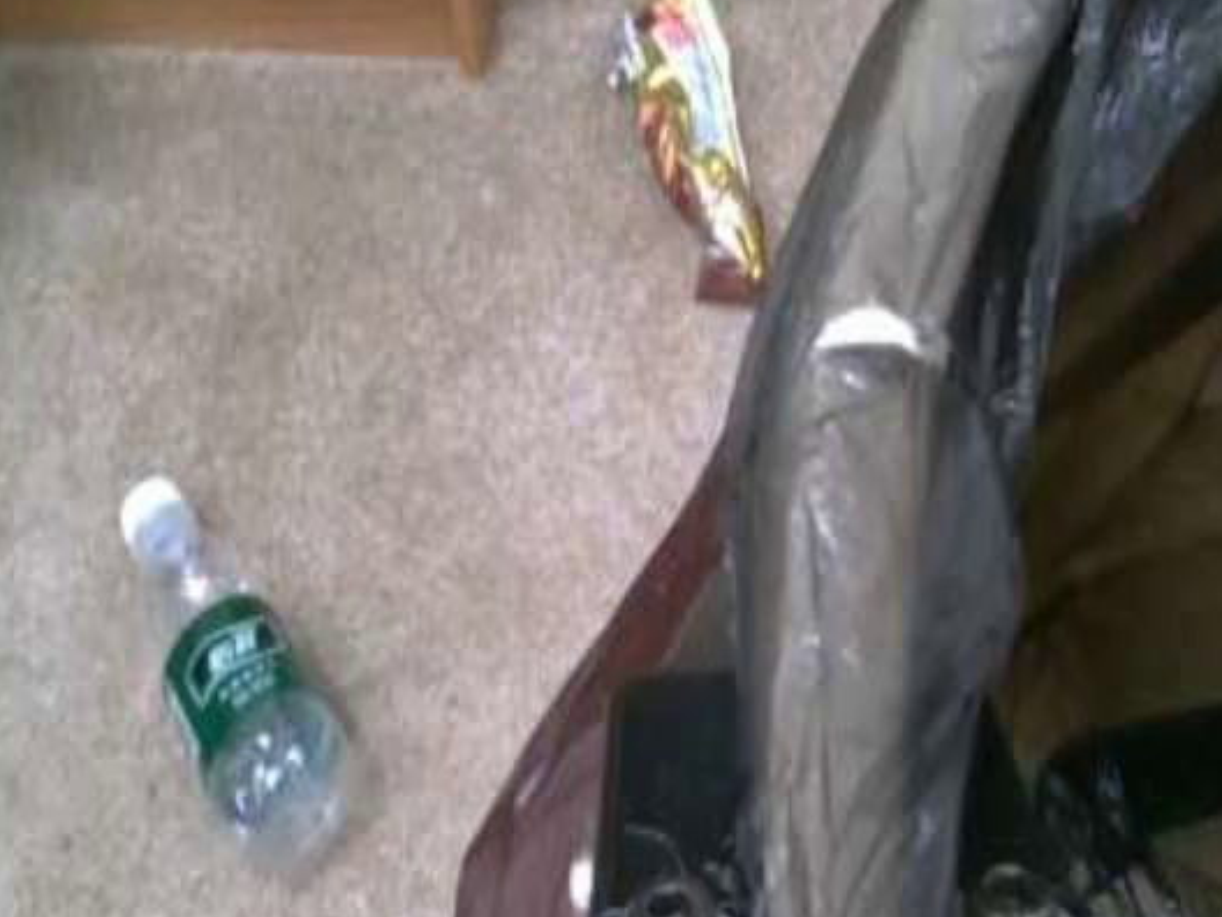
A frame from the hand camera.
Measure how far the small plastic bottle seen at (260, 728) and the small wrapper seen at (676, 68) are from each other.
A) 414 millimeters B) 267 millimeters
A
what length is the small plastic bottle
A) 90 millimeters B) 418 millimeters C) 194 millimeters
C
